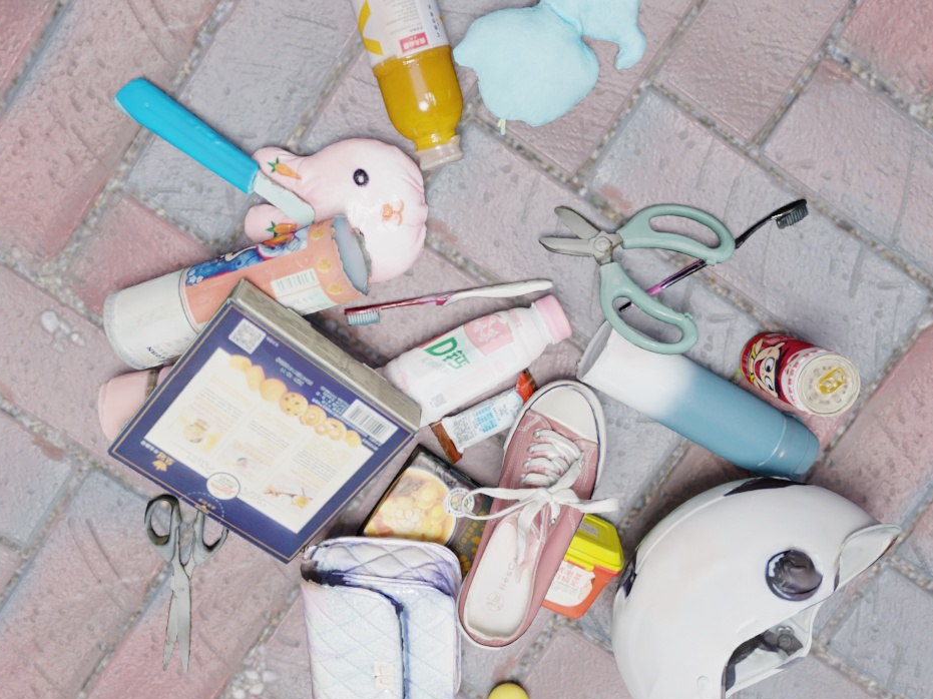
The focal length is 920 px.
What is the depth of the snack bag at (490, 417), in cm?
82.4
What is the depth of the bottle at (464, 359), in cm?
79.6
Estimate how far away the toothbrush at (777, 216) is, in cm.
81.6
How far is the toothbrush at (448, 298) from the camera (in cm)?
81.3
